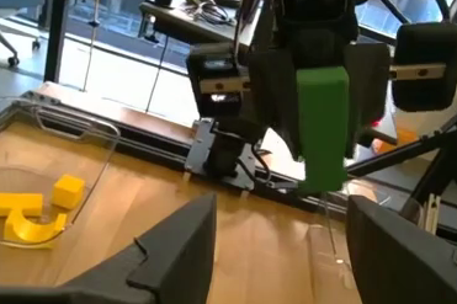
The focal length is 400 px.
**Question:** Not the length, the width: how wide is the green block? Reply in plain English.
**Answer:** The real-world width of the green block is close to 26mm.

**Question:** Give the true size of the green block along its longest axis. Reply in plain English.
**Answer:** The true length of the green block, not its pixel size, is 74mm.

